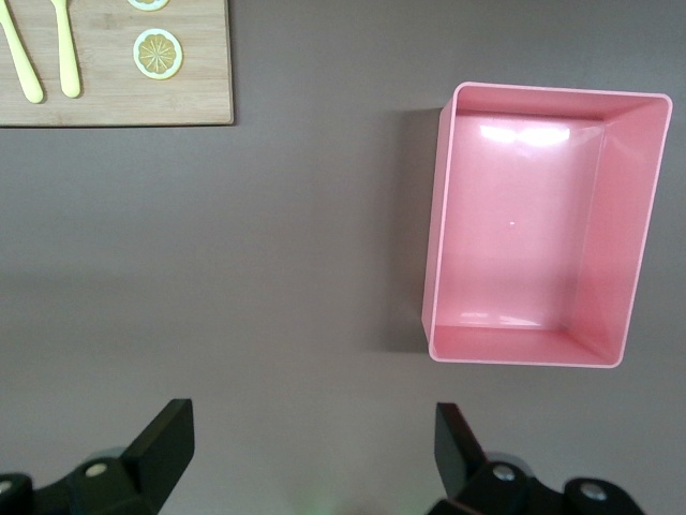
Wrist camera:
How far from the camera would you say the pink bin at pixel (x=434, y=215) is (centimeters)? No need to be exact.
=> about 54 centimeters
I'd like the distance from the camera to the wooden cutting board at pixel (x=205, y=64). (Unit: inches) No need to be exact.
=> about 20 inches
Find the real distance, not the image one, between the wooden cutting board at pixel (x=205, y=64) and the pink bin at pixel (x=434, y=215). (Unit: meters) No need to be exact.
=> about 0.35 meters
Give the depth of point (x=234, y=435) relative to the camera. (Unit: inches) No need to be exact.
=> about 25 inches
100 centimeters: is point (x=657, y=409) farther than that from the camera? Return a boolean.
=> false
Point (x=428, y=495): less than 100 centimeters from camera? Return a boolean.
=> true
